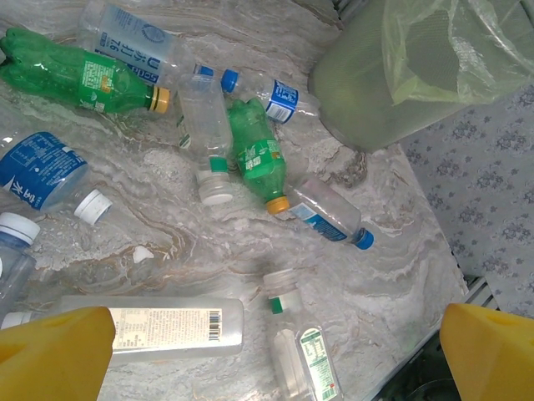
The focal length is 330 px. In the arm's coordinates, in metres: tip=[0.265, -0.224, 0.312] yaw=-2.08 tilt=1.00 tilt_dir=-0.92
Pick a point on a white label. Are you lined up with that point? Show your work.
White label: at (142, 327)
Where the gripper would land if lowered straight down: (129, 342)
Offset right in the picture: about 0.008 m
Offset up in the picture: about 0.012 m
Picture right, in the arm's axes = (cos(yaw), sin(yaw)) = (cos(-2.08), sin(-2.08)) = (-0.487, -0.873)
Picture up, in the arm's axes = (-sin(yaw), cos(yaw)) = (0.873, -0.487)
Move = offset right * picture right + offset up * picture up = 0.008 * (-0.487, -0.873) + 0.012 * (0.873, -0.487) = (0.007, -0.013) m
Goal = tip + move = (0.265, -0.224) + (0.007, -0.013) = (0.272, -0.237) m
Distance to move = sqrt(0.007^2 + (-0.013)^2) = 0.015 m
Lined up (within 0.02 m)? 0.015 < 0.02, so yes
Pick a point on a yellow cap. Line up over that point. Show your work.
Yellow cap: at (279, 205)
Where the gripper would land if lowered straight down: (129, 342)
Offset right in the picture: about 0.160 m
Offset up in the picture: about 0.171 m
Picture right, in the arm's axes = (cos(yaw), sin(yaw)) = (cos(-2.08), sin(-2.08)) = (-0.487, -0.873)
Picture up, in the arm's axes = (-sin(yaw), cos(yaw)) = (0.873, -0.487)
Move = offset right * picture right + offset up * picture up = 0.160 * (-0.487, -0.873) + 0.171 * (0.873, -0.487) = (0.071, -0.223) m
Goal = tip + move = (0.265, -0.224) + (0.071, -0.223) = (0.336, -0.447) m
Distance to move = sqrt(0.071^2 + (-0.223)^2) = 0.234 m
Already lined up (within 0.02 m)? 0.234 >= 0.02, so no
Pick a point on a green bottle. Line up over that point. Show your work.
Green bottle: at (42, 67)
Where the gripper would land if lowered straight down: (129, 342)
Offset right in the picture: about -0.127 m
Offset up in the picture: about 0.246 m
Picture right, in the arm's axes = (cos(yaw), sin(yaw)) = (cos(-2.08), sin(-2.08)) = (-0.487, -0.873)
Picture up, in the arm's axes = (-sin(yaw), cos(yaw)) = (0.873, -0.487)
Move = offset right * picture right + offset up * picture up = -0.127 * (-0.487, -0.873) + 0.246 * (0.873, -0.487) = (0.277, -0.009) m
Goal = tip + move = (0.265, -0.224) + (0.277, -0.009) = (0.542, -0.233) m
Distance to move = sqrt(0.277^2 + (-0.009)^2) = 0.277 m
Already lined up (within 0.02 m)? 0.277 >= 0.02, so no
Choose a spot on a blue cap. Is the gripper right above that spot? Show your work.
Blue cap: at (230, 77)
Where the gripper would land if lowered straight down: (129, 342)
Offset right in the picture: about 0.077 m
Offset up in the picture: about 0.352 m
Picture right, in the arm's axes = (cos(yaw), sin(yaw)) = (cos(-2.08), sin(-2.08)) = (-0.487, -0.873)
Picture up, in the arm's axes = (-sin(yaw), cos(yaw)) = (0.873, -0.487)
Move = offset right * picture right + offset up * picture up = 0.077 * (-0.487, -0.873) + 0.352 * (0.873, -0.487) = (0.270, -0.239) m
Goal = tip + move = (0.265, -0.224) + (0.270, -0.239) = (0.535, -0.463) m
Distance to move = sqrt(0.270^2 + (-0.239)^2) = 0.361 m
Lined up (within 0.02 m)? 0.361 >= 0.02, so no
